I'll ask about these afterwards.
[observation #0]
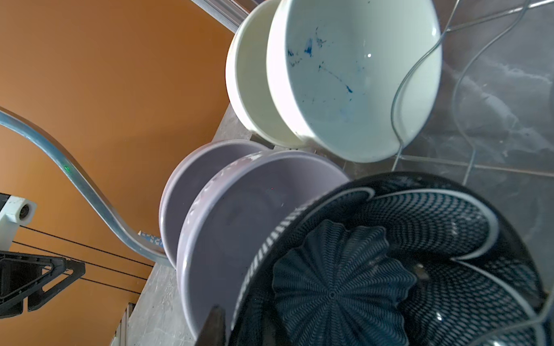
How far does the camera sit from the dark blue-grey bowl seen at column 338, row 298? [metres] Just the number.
0.132
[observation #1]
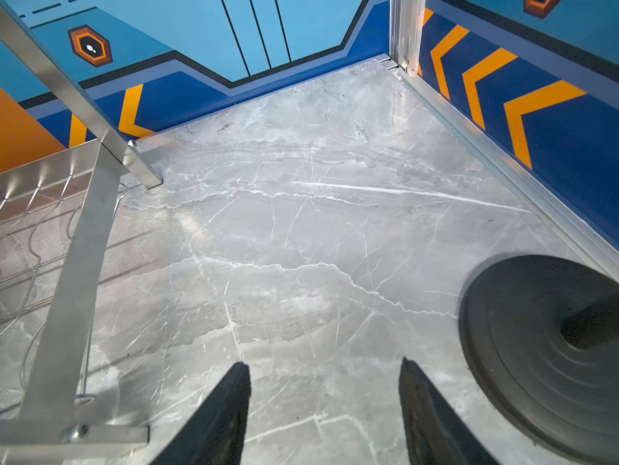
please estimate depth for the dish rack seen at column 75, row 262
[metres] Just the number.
0.217
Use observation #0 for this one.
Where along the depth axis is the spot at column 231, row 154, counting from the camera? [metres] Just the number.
0.208
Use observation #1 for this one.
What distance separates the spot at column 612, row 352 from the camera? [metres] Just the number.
0.146
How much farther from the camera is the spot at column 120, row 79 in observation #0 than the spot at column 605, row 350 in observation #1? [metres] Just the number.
0.421
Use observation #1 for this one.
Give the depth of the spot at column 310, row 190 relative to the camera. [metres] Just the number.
0.293
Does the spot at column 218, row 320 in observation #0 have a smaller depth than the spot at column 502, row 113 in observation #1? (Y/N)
Y
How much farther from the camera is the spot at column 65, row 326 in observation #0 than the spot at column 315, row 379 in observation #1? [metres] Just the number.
0.407
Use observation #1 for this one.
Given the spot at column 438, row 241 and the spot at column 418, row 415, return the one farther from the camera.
spot at column 438, row 241
